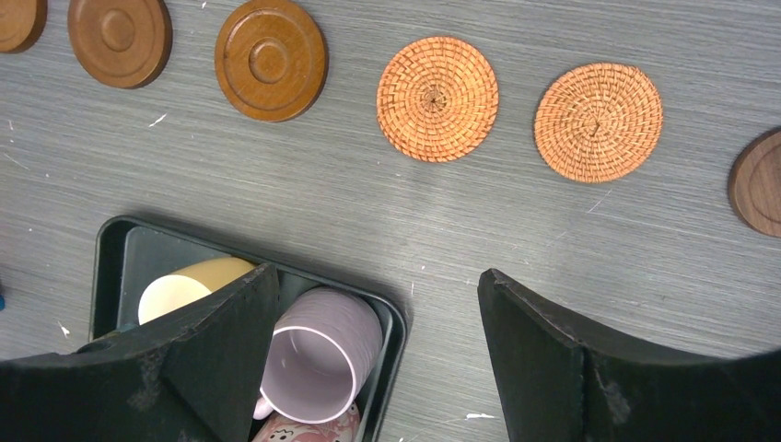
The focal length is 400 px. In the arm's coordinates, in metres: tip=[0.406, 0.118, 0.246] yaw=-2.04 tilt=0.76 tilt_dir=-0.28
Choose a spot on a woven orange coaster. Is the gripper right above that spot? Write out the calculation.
Woven orange coaster: at (598, 122)
Spot straight below the gripper: (424, 213)
Offset right in the picture ~ 0.144 m
Offset up in the picture ~ 0.081 m
Picture right, in the arm's axes = (cos(yaw), sin(yaw)) = (cos(-2.04), sin(-2.04)) = (-0.452, -0.892)
Picture up, in the arm's axes = (-sin(yaw), cos(yaw)) = (0.892, -0.452)
Move = offset right * picture right + offset up * picture up = 0.144 * (-0.452, -0.892) + 0.081 * (0.892, -0.452) = (0.007, -0.165) m
Target = tip + move = (0.406, 0.118) + (0.007, -0.165) = (0.413, -0.047) m
Length of the move = sqrt(0.007**2 + (-0.165)**2) = 0.165 m
Lined up (within 0.02 m)? 0.165 >= 0.02, so no
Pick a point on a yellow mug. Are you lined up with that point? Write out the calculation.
Yellow mug: at (177, 289)
Spot straight below the gripper: (424, 213)
Offset right in the picture ~ -0.191 m
Offset up in the picture ~ -0.055 m
Picture right, in the arm's axes = (cos(yaw), sin(yaw)) = (cos(-2.04), sin(-2.04)) = (-0.452, -0.892)
Picture up, in the arm's axes = (-sin(yaw), cos(yaw)) = (0.892, -0.452)
Move = offset right * picture right + offset up * picture up = -0.191 * (-0.452, -0.892) + (-0.055) * (0.892, -0.452) = (0.037, 0.195) m
Target = tip + move = (0.406, 0.118) + (0.037, 0.195) = (0.443, 0.313) m
Length of the move = sqrt(0.037**2 + 0.195**2) = 0.198 m
Lined up (within 0.02 m)? 0.198 >= 0.02, so no
